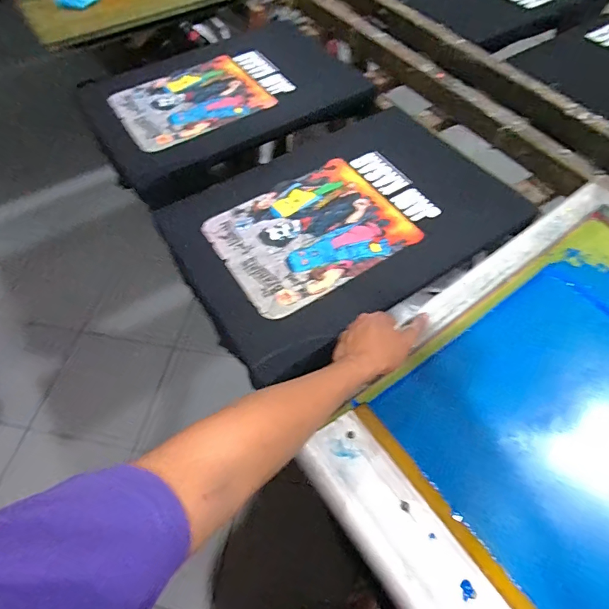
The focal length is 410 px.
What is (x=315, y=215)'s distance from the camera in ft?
2.461

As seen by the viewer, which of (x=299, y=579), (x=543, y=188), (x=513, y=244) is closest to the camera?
(x=513, y=244)

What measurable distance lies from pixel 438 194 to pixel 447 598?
2.482 feet

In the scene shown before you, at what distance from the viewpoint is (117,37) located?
127.3 cm

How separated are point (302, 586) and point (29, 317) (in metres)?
1.505

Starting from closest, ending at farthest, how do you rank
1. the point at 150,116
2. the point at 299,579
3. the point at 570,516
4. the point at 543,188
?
the point at 570,516 < the point at 543,188 < the point at 150,116 < the point at 299,579

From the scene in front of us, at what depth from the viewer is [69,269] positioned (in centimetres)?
185.9

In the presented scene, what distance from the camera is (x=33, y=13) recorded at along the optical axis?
1.185 meters

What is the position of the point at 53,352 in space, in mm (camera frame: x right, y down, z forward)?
(-1048, 200, 1720)

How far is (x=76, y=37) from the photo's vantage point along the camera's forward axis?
47.67 inches

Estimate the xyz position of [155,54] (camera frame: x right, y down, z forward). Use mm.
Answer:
(-491, -823, 1355)

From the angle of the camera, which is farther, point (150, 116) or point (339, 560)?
point (339, 560)

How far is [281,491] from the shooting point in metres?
1.342

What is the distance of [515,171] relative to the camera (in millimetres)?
833

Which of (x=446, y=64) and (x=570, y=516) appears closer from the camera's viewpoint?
(x=570, y=516)

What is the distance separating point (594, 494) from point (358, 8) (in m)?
1.219

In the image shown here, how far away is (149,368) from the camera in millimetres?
1864

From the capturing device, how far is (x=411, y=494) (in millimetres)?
473

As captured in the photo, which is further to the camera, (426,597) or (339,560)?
(339,560)

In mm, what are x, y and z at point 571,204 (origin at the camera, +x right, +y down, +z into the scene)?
(438, -164, 671)

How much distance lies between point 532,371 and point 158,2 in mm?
1458

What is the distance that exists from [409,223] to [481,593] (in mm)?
539

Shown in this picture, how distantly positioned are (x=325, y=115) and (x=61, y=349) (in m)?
1.446
